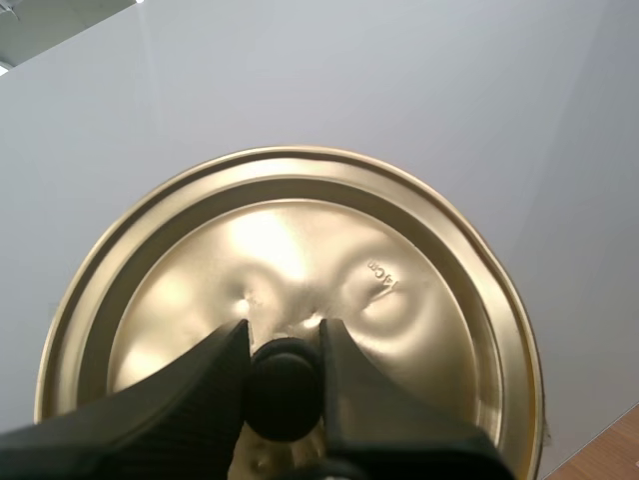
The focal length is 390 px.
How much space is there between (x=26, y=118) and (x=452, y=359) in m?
0.468

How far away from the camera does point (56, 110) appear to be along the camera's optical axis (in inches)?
15.75

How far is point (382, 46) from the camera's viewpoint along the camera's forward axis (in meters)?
0.432

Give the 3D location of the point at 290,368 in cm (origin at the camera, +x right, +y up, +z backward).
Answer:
(-1.1, -3.8, -11.5)

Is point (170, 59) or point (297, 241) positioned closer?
point (297, 241)

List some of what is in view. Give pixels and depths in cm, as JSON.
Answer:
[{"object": "gold lid", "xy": [399, 301], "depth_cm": 14.5}]

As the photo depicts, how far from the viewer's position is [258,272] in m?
0.147

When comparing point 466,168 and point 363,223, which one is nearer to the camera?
point 363,223

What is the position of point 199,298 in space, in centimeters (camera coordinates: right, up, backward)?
(-4.8, -2.2, -14.6)

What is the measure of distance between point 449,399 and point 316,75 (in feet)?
1.246

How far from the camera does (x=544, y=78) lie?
1.555 ft

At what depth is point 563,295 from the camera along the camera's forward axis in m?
0.526

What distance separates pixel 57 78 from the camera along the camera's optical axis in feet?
1.297

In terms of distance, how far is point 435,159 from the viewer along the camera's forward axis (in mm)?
455

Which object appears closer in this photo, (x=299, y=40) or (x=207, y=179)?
(x=207, y=179)

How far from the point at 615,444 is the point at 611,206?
0.338 meters

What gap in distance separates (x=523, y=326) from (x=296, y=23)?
401mm

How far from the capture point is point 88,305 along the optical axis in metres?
0.141
